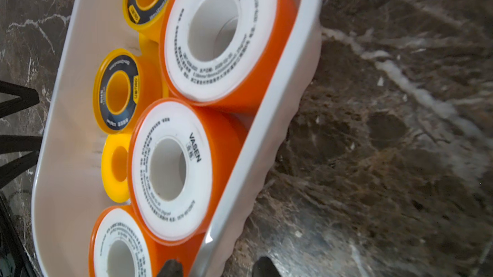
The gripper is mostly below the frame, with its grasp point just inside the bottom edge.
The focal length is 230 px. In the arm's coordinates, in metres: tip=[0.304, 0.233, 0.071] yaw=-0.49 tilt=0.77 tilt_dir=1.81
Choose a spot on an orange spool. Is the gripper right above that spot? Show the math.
Orange spool: at (127, 260)
Going straight down, the gripper lands at: (218, 270)
Error right in the picture ~ -0.081 m
Error up in the picture ~ -0.020 m, ignoring height (the point only appears above the landing spot because of the viewpoint)
Picture right, in the arm's axes = (cos(yaw), sin(yaw)) = (cos(-0.49), sin(-0.49)) = (0.882, -0.471)
Picture up, in the arm's axes = (-sin(yaw), cos(yaw)) = (0.471, 0.882)
Move = error right * picture right + error up * picture up = -0.081 * (0.882, -0.471) + (-0.020) * (0.471, 0.882) = (-0.081, 0.021) m
Goal = tip + move = (0.304, 0.233) + (-0.081, 0.021) = (0.223, 0.254) m
Length of the move = sqrt((-0.081)**2 + 0.021**2) = 0.084 m
Lined up (within 0.02 m)? 0.084 >= 0.02, so no
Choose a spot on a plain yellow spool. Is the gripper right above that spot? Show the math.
Plain yellow spool: at (118, 142)
Going straight down, the gripper lands at: (218, 270)
Error right in the picture ~ -0.118 m
Error up in the picture ~ 0.054 m
Picture right, in the arm's axes = (cos(yaw), sin(yaw)) = (cos(-0.49), sin(-0.49)) = (0.882, -0.471)
Picture up, in the arm's axes = (-sin(yaw), cos(yaw)) = (0.471, 0.882)
Move = error right * picture right + error up * picture up = -0.118 * (0.882, -0.471) + 0.054 * (0.471, 0.882) = (-0.079, 0.103) m
Goal = tip + move = (0.304, 0.233) + (-0.079, 0.103) = (0.225, 0.336) m
Length of the move = sqrt((-0.079)**2 + 0.103**2) = 0.130 m
Lined up (within 0.02 m)? 0.130 >= 0.02, so no
